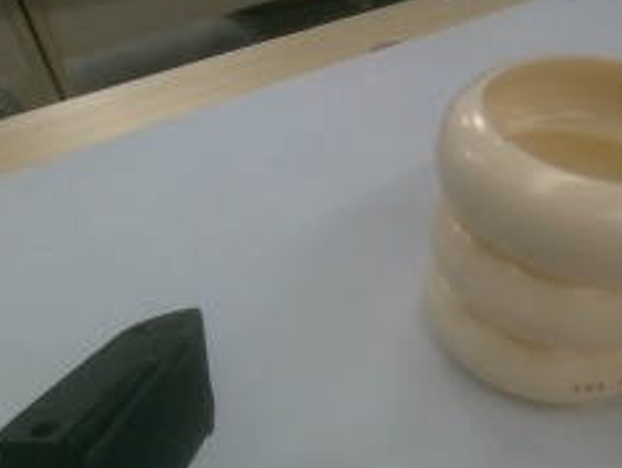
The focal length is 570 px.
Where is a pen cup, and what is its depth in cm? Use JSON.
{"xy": [599, 160], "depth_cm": 21.8}
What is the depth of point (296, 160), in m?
0.322
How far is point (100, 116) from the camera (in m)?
0.386
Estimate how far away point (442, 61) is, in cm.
41.1
